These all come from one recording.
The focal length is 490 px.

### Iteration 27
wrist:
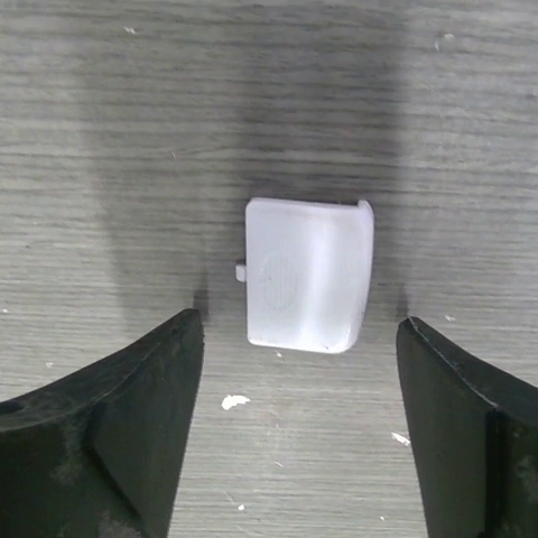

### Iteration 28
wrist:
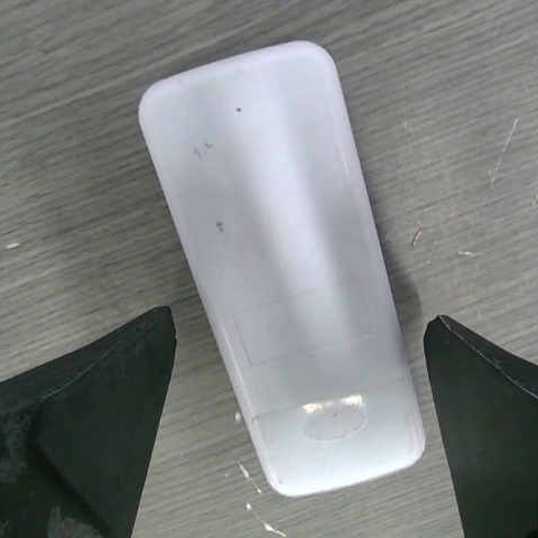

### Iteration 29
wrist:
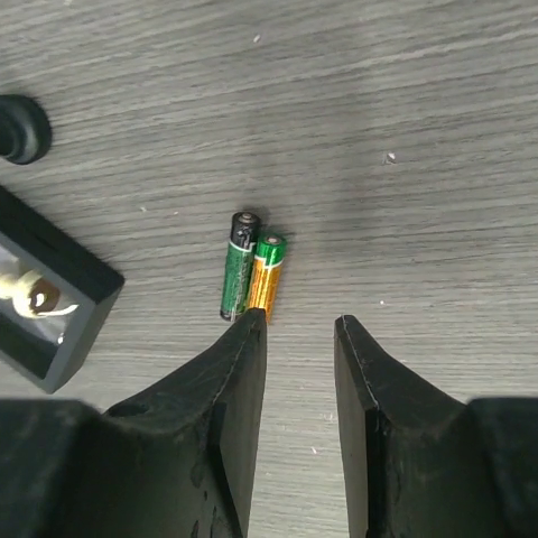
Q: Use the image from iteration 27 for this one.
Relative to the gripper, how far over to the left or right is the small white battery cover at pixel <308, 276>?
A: right by 0.3 centimeters
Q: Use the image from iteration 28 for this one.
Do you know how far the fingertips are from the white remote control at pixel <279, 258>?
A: 2.5 centimeters
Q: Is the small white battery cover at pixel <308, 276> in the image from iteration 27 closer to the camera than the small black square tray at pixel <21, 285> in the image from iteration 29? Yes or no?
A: yes
